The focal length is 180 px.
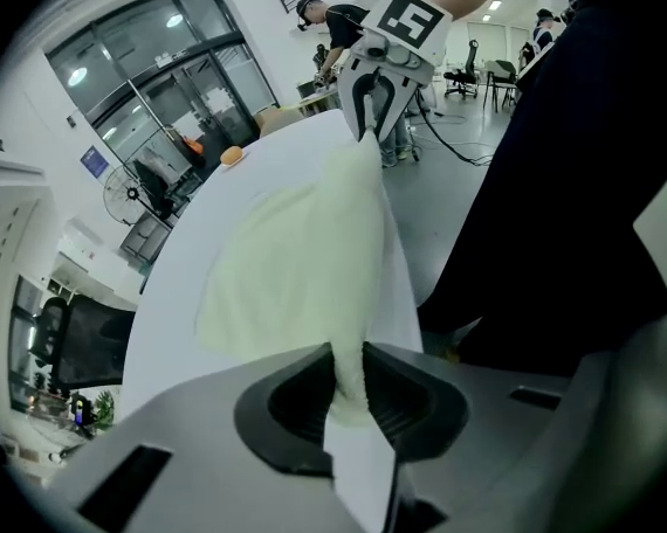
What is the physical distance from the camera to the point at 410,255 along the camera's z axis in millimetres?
940

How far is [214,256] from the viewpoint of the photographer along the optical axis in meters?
0.290

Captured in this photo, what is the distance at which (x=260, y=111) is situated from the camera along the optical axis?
2.976 m

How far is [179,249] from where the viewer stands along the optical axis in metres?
0.385

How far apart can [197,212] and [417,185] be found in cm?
135.7

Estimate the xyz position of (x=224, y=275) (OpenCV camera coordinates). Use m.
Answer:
(-0.161, 0.014, 0.239)

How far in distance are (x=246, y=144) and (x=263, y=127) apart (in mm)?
3370

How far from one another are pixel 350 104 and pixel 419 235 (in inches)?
37.27

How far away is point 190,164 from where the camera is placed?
2427 millimetres

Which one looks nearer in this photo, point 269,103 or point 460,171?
point 460,171

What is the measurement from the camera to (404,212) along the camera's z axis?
1.095 m

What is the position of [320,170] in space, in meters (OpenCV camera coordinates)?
(-0.027, -0.184, 0.310)

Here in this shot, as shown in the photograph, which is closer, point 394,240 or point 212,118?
point 394,240

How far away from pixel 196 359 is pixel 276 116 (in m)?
1.110

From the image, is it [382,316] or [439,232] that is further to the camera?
[439,232]

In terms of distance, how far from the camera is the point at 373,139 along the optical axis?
19.6cm

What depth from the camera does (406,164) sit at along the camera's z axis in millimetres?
1343

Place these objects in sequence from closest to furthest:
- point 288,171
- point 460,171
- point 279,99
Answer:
1. point 288,171
2. point 460,171
3. point 279,99

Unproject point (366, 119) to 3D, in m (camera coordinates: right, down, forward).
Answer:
(0.044, -0.201, 0.195)

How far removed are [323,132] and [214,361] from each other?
0.575 meters

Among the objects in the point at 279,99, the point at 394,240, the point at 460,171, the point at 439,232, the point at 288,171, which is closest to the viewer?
the point at 394,240

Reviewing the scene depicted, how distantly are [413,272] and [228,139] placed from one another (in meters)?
4.164

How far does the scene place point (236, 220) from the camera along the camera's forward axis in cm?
32.5
